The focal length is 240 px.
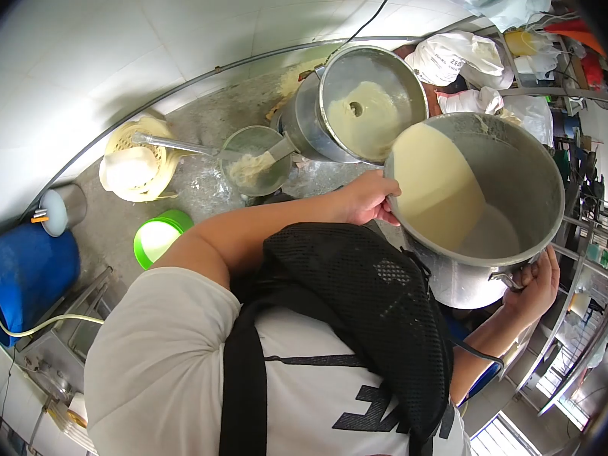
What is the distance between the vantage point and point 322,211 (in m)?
0.362

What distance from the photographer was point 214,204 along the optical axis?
1.238 m

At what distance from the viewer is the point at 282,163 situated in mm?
962

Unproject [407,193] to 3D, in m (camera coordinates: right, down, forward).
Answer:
(0.225, -0.075, 0.472)

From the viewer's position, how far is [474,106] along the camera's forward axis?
1059mm

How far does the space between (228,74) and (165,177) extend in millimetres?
669

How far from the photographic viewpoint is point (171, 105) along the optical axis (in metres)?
1.004

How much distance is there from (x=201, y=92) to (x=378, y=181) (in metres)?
1.169

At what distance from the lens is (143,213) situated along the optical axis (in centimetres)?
115.1

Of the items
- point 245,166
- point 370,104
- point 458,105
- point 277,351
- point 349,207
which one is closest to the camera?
point 277,351

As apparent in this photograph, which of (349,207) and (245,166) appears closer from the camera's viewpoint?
(349,207)

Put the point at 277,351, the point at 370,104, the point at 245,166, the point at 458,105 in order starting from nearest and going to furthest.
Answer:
the point at 277,351, the point at 370,104, the point at 245,166, the point at 458,105

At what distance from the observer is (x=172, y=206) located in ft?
3.990

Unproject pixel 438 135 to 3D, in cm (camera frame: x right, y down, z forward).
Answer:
(32.0, -22.0, 45.8)

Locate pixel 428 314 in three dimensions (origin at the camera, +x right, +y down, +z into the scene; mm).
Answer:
(102, 69, 160)

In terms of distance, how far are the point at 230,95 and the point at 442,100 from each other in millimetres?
1383

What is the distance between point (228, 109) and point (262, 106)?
19.3 centimetres

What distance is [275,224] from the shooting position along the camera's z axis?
0.325 meters

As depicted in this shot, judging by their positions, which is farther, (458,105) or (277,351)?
(458,105)

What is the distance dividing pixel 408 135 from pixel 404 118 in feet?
0.555

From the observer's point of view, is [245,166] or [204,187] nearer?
[245,166]

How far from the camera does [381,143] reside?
1.871 feet

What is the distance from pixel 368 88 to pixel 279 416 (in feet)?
2.323
